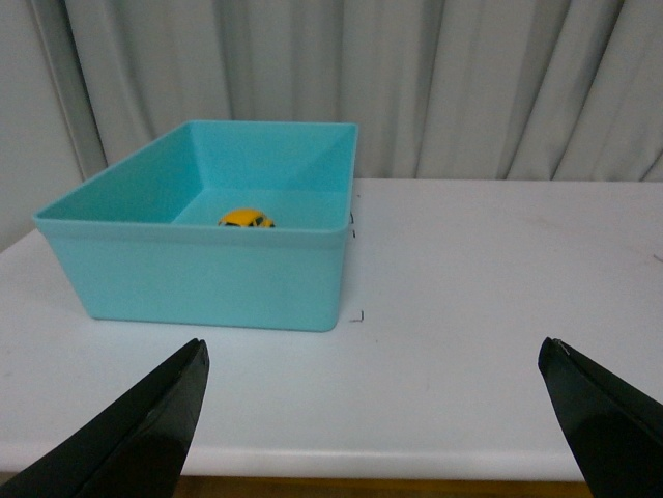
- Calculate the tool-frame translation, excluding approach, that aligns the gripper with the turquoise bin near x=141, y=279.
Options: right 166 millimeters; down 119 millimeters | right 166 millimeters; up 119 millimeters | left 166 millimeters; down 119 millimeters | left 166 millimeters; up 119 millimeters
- left 166 millimeters; down 119 millimeters
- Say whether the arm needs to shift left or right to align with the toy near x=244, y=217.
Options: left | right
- left
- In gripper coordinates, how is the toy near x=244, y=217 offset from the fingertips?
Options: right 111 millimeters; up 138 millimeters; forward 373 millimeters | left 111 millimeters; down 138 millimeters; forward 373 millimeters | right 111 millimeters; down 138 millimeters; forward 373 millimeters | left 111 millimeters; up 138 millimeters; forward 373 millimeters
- left 111 millimeters; down 138 millimeters; forward 373 millimeters
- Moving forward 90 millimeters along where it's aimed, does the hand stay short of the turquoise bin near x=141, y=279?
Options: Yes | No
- Yes
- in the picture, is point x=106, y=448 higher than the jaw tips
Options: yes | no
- no
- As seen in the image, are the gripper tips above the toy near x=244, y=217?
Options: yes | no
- no
